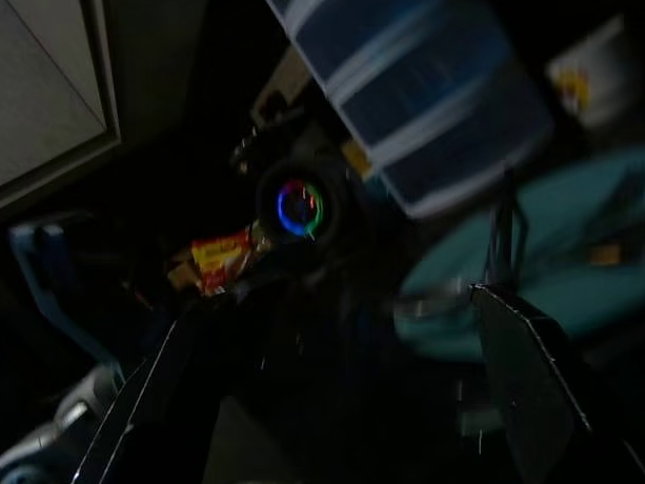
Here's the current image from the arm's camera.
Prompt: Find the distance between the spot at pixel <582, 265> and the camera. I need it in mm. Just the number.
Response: 244

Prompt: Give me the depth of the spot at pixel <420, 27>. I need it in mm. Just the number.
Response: 489

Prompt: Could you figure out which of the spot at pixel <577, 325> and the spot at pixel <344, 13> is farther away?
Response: spot at pixel <344, 13>

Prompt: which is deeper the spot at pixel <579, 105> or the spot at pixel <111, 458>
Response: spot at pixel <579, 105>

